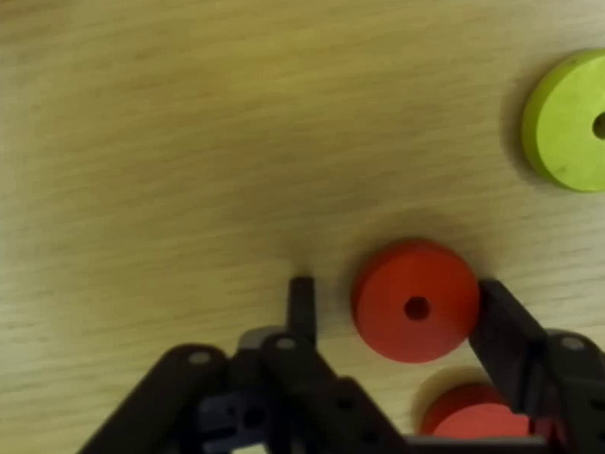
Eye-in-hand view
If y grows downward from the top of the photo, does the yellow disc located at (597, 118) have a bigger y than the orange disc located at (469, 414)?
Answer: no
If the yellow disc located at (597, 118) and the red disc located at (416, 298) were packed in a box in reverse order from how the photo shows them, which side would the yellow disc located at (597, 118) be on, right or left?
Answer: left
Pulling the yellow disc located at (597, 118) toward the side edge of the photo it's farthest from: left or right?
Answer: left
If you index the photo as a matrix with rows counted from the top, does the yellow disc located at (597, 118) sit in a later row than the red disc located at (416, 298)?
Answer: no
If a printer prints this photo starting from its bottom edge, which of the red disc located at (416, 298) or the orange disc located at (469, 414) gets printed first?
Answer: the orange disc
